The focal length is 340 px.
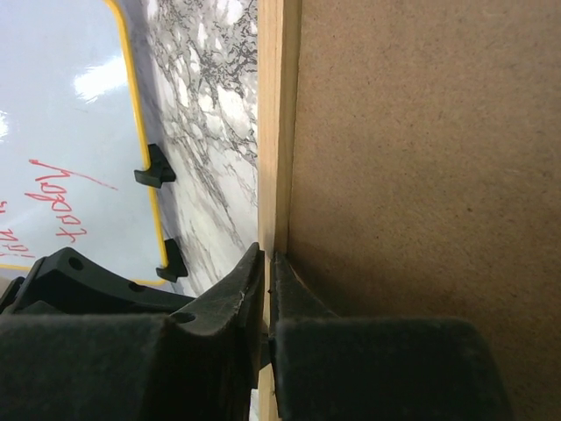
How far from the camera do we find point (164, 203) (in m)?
0.479

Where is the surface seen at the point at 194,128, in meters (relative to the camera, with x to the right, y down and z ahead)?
(-0.066, -0.062, 0.253)

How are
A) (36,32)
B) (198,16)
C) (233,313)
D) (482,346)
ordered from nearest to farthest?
1. (482,346)
2. (233,313)
3. (198,16)
4. (36,32)

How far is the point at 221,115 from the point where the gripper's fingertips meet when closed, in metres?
0.095

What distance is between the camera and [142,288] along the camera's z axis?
18.5 cm

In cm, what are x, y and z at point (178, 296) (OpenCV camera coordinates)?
(-6.0, 4.7, 19.5)

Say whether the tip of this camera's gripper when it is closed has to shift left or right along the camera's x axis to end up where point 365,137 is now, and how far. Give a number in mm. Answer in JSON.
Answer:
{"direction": "right", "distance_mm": 28}

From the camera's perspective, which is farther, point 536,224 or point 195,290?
point 195,290

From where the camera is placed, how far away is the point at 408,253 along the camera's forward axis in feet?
0.295

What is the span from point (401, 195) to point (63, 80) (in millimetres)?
341

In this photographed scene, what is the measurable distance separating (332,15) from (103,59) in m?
0.280

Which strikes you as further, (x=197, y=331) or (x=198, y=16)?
(x=198, y=16)

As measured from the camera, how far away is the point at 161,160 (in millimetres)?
371

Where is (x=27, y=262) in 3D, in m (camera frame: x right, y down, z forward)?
(-0.352, 0.068, 0.467)

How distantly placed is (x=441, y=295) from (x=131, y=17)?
0.374 metres

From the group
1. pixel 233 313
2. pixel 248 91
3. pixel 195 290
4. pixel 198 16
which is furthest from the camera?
pixel 195 290

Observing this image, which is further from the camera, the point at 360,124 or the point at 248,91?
the point at 248,91

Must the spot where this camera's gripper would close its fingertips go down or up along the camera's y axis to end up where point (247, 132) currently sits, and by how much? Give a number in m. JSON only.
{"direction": "up", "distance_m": 0.060}

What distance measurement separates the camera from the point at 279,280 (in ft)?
0.341

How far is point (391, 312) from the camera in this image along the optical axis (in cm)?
10.3

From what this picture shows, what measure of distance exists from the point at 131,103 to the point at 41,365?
334 mm

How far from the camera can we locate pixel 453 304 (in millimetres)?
82

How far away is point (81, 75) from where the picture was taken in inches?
12.07

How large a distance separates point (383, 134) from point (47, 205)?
1.440ft

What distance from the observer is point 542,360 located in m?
0.067

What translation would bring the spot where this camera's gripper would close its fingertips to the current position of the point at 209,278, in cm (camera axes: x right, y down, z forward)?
(-7.2, 4.9, 21.0)
